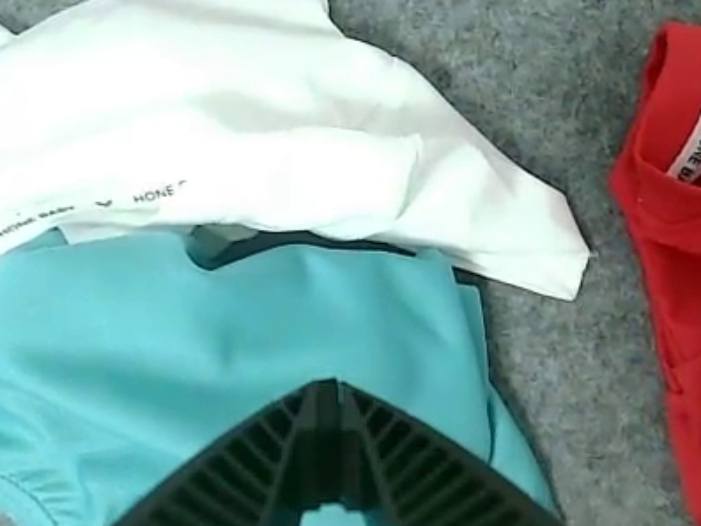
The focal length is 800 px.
What's the range from the camera to the teal shirt at x=213, y=394? 22.1 centimeters, roughly.
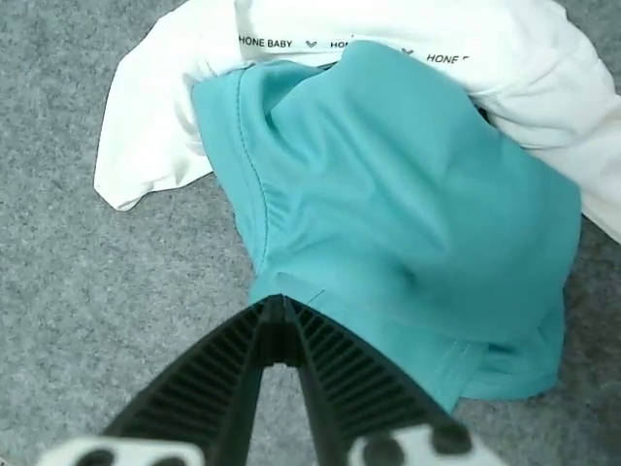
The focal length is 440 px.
What's the range from the camera to the point at x=44, y=47? 27.5 centimeters, roughly.
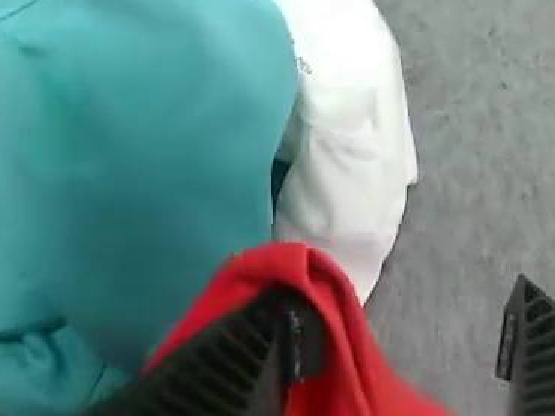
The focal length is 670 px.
What's the range from the camera to the white shirt at x=339, y=117? 27.5 centimeters, roughly.
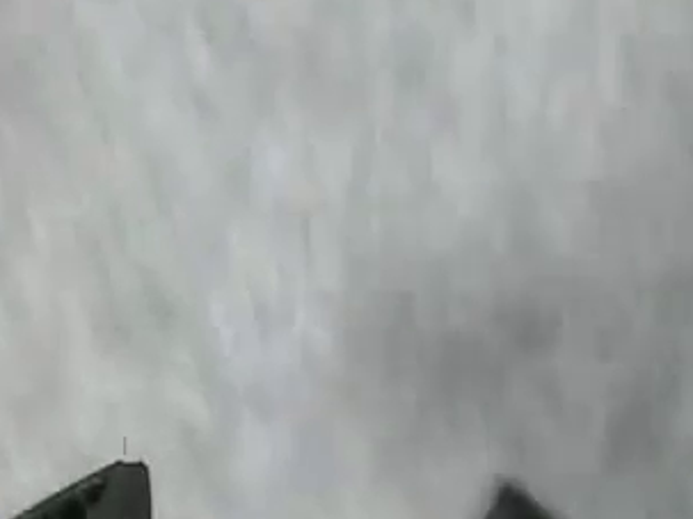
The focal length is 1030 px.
What's the range from the camera to the point at x=458, y=85? 21.6 centimeters, roughly.
